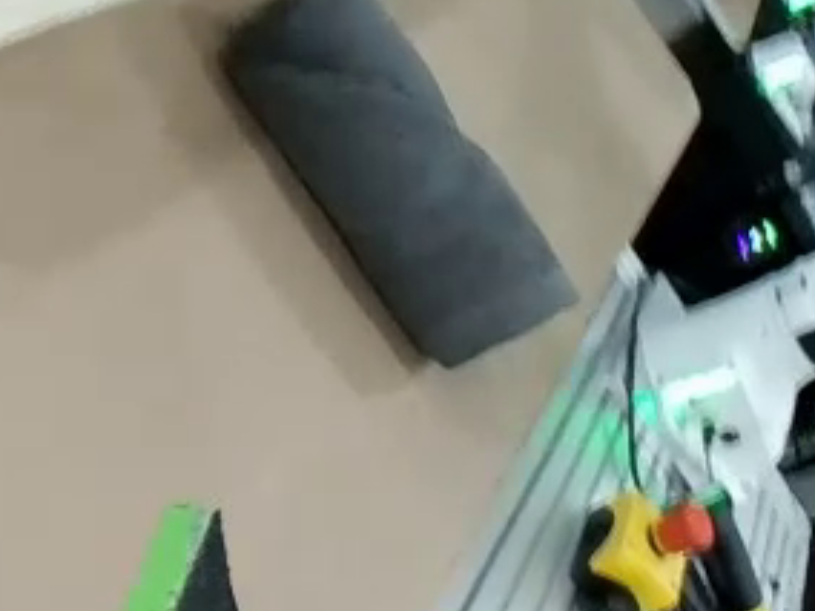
The dark grey towel near (446, 245) — real length?
(A) 19.9 cm (B) 9.2 cm (C) 93.3 cm (D) 43.1 cm
A
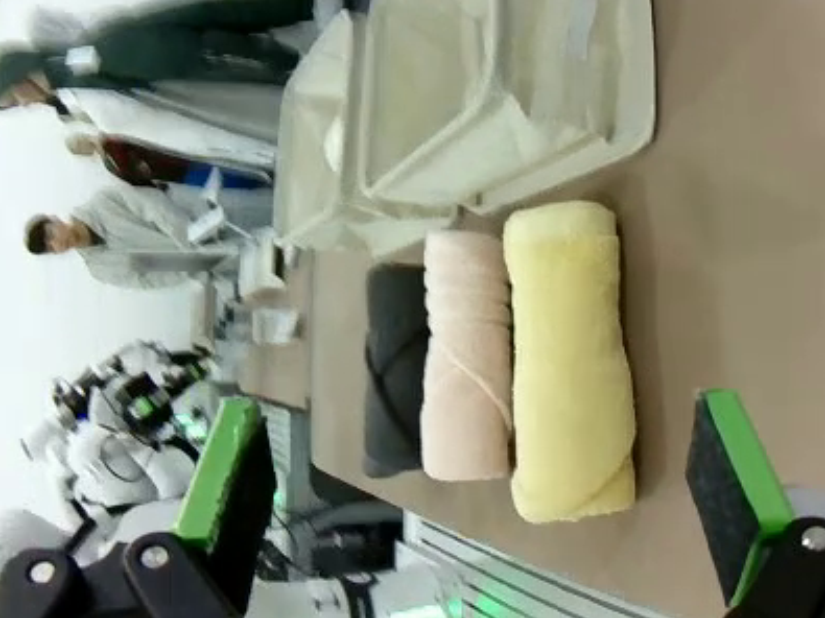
The yellow towel near (562, 247) — real length?
(A) 14.5 cm (B) 20.9 cm
B
